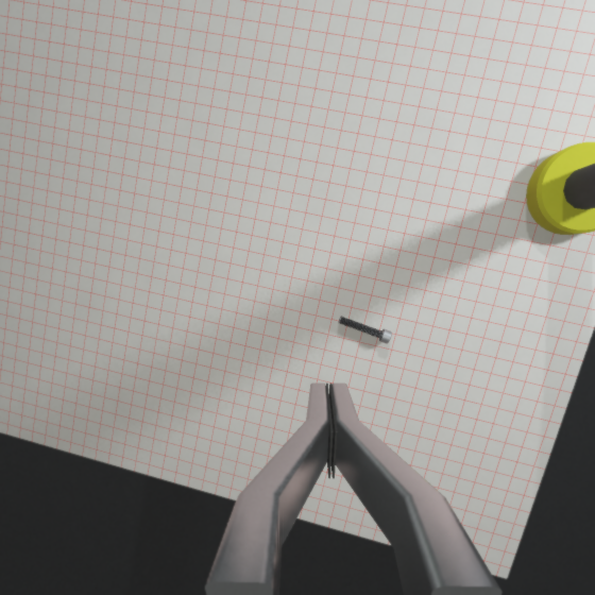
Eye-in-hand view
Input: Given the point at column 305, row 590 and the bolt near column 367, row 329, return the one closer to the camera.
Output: the bolt near column 367, row 329
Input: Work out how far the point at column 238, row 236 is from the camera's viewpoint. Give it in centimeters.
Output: around 37.1 centimeters
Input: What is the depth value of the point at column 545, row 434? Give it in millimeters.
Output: around 357 millimeters
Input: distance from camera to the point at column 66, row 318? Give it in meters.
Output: around 0.405 meters
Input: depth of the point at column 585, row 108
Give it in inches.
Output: around 12.6 inches
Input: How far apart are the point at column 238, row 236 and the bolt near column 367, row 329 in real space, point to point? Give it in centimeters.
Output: around 18.8 centimeters
